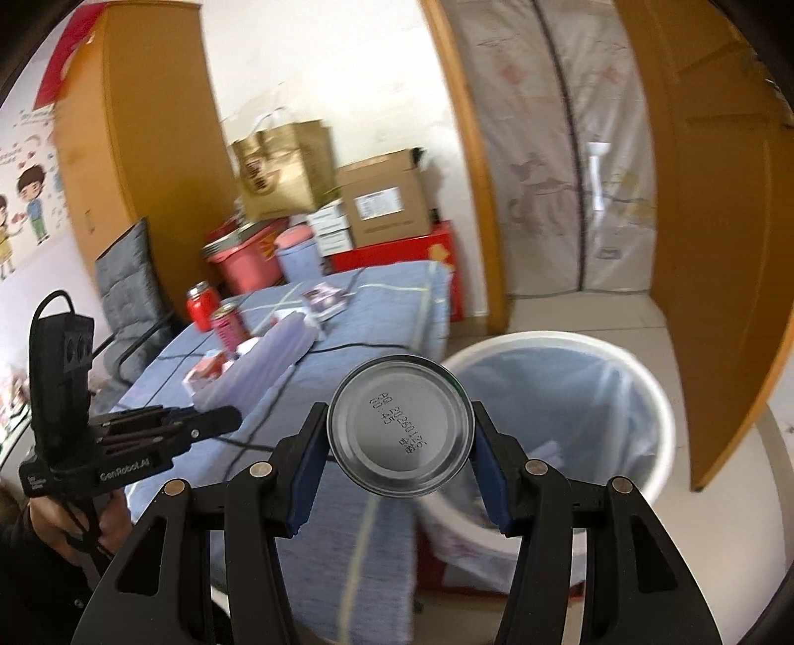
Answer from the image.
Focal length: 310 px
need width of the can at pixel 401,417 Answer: 5.2 centimeters
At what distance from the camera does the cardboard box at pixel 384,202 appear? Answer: 84.5 centimeters
